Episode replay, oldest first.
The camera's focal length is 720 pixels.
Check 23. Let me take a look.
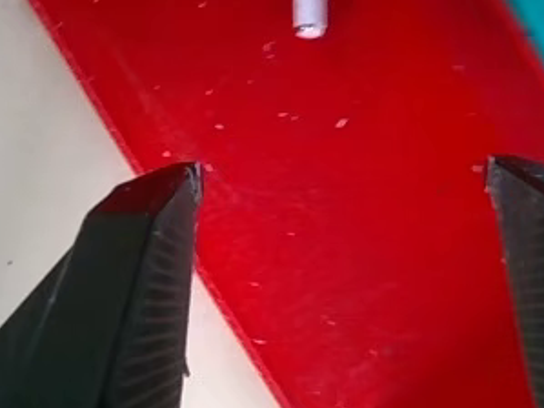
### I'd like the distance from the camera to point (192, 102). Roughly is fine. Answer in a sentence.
The camera's distance to point (192, 102) comes out to 17 cm.

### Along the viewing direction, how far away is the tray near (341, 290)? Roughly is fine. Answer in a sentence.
In this image, the depth of the tray near (341, 290) is roughly 17 cm.

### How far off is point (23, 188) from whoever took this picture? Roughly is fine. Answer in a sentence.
The picture puts point (23, 188) at a depth of 17 cm.

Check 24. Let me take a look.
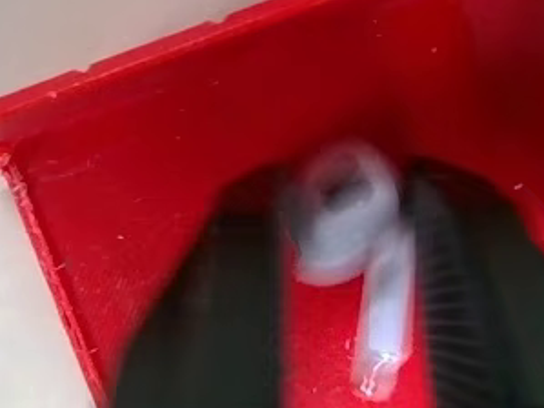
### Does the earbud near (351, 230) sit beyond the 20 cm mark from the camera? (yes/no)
no

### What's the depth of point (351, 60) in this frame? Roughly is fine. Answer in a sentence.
Point (351, 60) is at a depth of 10 cm.

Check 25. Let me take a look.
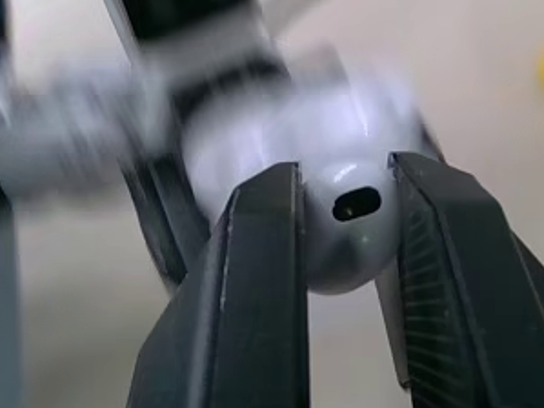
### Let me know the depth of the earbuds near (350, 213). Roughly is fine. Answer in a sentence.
The earbuds near (350, 213) appear at a camera distance of 9 cm.

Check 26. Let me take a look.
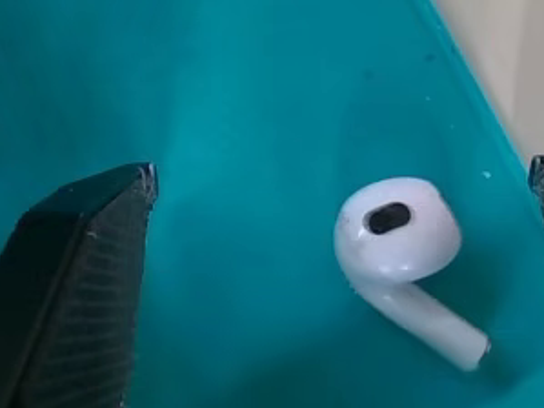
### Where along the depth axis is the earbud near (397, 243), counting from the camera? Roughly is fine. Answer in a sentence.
The earbud near (397, 243) lies at roughly 12 cm from the camera.

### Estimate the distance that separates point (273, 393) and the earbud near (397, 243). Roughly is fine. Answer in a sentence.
The 3D distance between point (273, 393) and the earbud near (397, 243) comes to 4 cm.

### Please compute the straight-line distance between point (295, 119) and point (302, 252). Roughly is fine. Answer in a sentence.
Measured point to point, point (295, 119) and point (302, 252) are 2 cm apart.

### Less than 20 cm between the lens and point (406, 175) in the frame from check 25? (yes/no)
yes

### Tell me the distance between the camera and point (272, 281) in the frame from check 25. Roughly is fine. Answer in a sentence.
Relative to the camera, point (272, 281) in the frame from check 25 sits at a depth of 7 cm.

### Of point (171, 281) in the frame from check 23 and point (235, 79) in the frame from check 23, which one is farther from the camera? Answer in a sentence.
Of point (235, 79) in the frame from check 23 and point (171, 281) in the frame from check 23, the camera is farther from point (235, 79) in the frame from check 23.

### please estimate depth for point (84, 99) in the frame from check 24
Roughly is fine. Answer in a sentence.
Point (84, 99) in the frame from check 24 has a depth from the camera of 10 cm.

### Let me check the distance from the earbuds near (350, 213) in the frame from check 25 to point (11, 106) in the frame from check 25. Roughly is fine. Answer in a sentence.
Taking depth into account, the earbuds near (350, 213) in the frame from check 25 and point (11, 106) in the frame from check 25 are 23 cm apart.

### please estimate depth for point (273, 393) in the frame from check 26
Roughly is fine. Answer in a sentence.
Point (273, 393) in the frame from check 26 is at a depth of 13 cm.

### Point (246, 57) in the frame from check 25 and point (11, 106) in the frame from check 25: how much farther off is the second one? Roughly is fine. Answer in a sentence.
With point (246, 57) in the frame from check 25 set to zero depth, point (11, 106) in the frame from check 25 sits at 5 cm.

